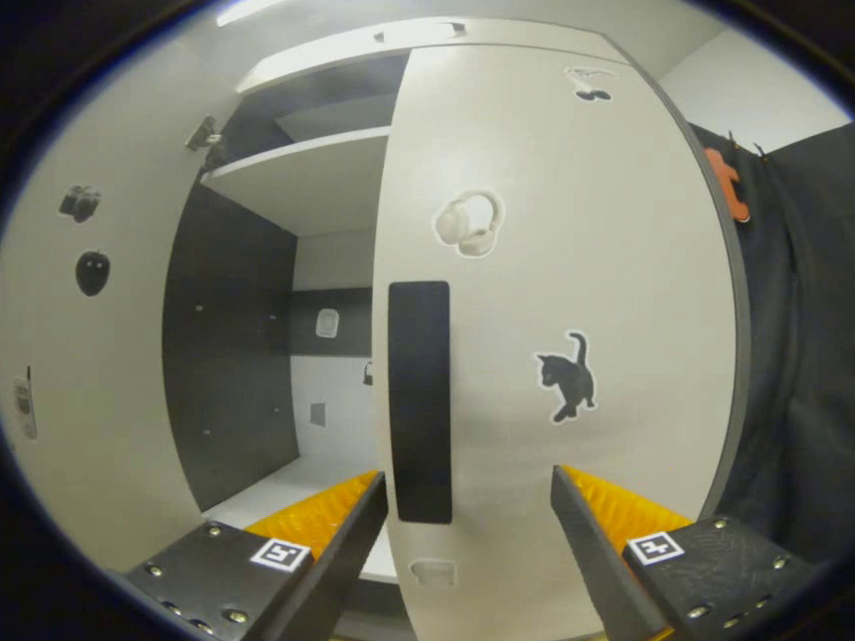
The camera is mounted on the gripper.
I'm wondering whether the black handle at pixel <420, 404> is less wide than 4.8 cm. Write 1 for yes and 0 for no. 1
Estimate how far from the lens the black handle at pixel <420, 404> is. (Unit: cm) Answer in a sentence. Looking through the camera, the black handle at pixel <420, 404> is about 14 cm away.
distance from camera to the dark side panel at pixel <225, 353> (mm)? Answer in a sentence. From the lens, the dark side panel at pixel <225, 353> is about 306 mm away.
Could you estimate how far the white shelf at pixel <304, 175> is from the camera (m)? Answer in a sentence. The distance from the camera to the white shelf at pixel <304, 175> is 0.28 m.
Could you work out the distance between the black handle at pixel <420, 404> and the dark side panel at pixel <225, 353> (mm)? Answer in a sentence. Going straight from the black handle at pixel <420, 404> to the dark side panel at pixel <225, 353> covers 318 mm.
